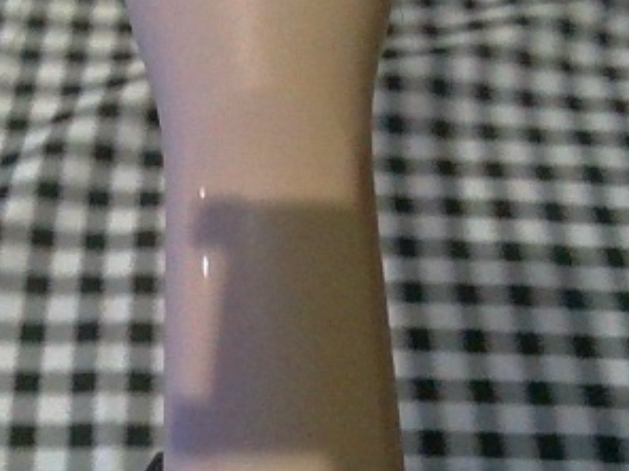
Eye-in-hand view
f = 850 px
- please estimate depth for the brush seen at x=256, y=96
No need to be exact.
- approximately 9 cm
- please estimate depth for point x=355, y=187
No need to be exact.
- approximately 9 cm
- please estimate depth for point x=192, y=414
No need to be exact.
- approximately 8 cm
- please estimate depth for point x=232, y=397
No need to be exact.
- approximately 8 cm
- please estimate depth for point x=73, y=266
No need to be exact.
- approximately 33 cm
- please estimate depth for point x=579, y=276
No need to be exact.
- approximately 36 cm
